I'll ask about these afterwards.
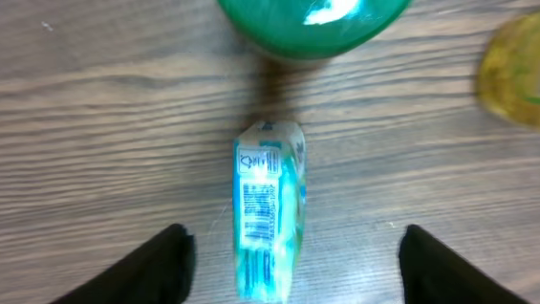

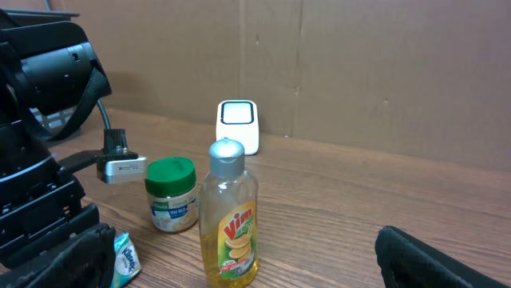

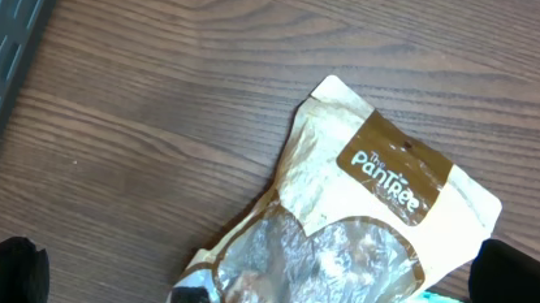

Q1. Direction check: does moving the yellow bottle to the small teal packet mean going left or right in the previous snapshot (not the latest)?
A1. Left.

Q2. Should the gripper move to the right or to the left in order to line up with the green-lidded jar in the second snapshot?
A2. Left.

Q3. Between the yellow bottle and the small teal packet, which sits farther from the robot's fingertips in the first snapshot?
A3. The yellow bottle.

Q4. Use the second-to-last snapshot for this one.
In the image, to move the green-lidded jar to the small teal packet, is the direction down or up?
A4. Down.

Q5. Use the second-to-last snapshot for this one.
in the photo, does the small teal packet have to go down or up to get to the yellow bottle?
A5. Up.

